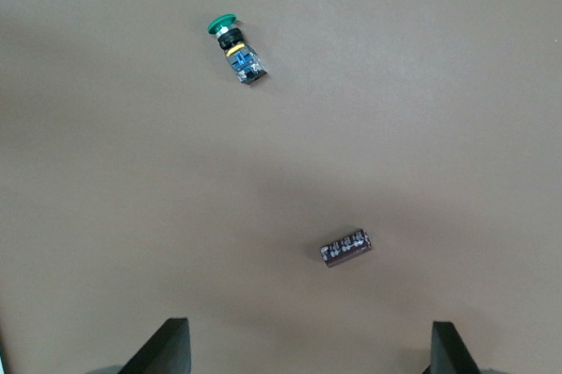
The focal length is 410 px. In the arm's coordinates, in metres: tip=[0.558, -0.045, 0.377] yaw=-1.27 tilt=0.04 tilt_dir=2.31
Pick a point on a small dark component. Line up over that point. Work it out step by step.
Small dark component: at (354, 244)
Going straight down, the gripper lands at: (341, 188)
Gap right in the picture ≈ 0.016 m
Gap up in the picture ≈ -0.069 m
Picture right, in the arm's axes = (cos(yaw), sin(yaw)) = (cos(-1.27), sin(-1.27)) = (0.296, -0.955)
Picture up, in the arm's axes = (-sin(yaw), cos(yaw)) = (0.955, 0.296)
Move = gap right × picture right + gap up × picture up = 0.016 × (0.296, -0.955) + (-0.069) × (0.955, 0.296) = (-0.061, -0.036) m
Goal = tip + move = (0.558, -0.045) + (-0.061, -0.036) = (0.497, -0.081) m
Length of the move = √((-0.061)² + (-0.036)²) = 0.071 m
Lined up to begin with (within 0.02 m)? 0.071 ≥ 0.02, so no
